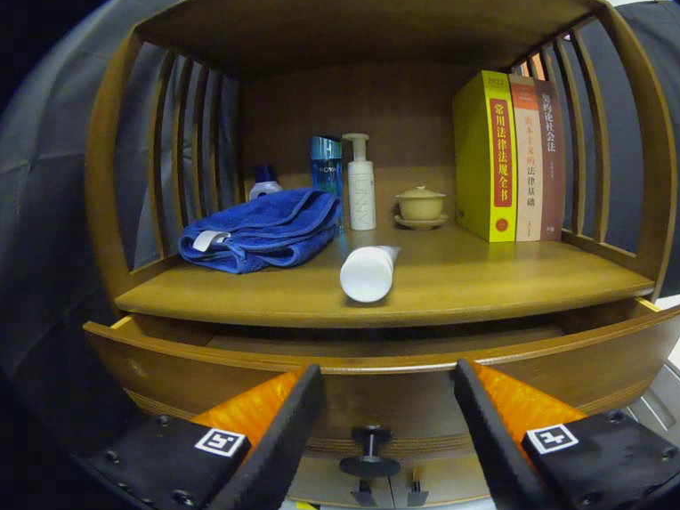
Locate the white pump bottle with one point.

(x=360, y=182)

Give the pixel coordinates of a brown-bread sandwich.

not in this picture

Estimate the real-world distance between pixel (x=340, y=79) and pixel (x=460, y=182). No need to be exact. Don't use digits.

thirty-one centimetres

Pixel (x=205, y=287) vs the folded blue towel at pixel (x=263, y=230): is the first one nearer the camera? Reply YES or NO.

YES

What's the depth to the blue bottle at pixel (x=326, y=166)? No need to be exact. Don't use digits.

forty-four centimetres

